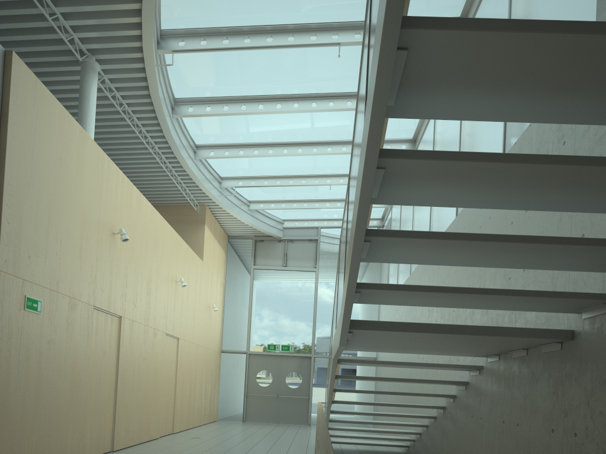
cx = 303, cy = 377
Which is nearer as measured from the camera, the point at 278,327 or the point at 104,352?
the point at 104,352

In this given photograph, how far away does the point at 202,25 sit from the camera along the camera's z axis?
6716mm

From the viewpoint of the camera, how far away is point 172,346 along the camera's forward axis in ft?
33.9

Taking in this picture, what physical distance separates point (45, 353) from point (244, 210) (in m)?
9.08

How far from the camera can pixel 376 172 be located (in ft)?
6.79

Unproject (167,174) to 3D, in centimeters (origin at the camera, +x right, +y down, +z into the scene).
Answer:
(-286, -430, 1065)

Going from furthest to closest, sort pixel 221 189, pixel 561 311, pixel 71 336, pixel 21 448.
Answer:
1. pixel 221 189
2. pixel 71 336
3. pixel 21 448
4. pixel 561 311

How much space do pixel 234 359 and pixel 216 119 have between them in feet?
24.4

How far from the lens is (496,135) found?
526cm

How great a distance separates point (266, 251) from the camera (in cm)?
1544

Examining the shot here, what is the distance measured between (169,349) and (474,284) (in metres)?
6.44

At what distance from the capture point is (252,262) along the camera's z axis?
15.4 metres

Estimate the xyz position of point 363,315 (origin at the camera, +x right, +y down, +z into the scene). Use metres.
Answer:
(1.84, -1.88, 15.24)

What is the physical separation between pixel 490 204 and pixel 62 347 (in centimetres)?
511

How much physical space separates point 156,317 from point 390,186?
7.57 m

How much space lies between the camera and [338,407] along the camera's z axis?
15.2 metres

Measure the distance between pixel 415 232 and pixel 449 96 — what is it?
2.30ft

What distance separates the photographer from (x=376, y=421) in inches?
307

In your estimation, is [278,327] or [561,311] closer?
[561,311]

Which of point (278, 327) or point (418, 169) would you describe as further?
point (278, 327)

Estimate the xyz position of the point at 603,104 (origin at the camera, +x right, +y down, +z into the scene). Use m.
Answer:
(1.07, -0.97, 1.79)

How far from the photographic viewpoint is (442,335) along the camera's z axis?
11.4 ft

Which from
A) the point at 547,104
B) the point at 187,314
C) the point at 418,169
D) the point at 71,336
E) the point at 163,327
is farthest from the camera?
the point at 187,314
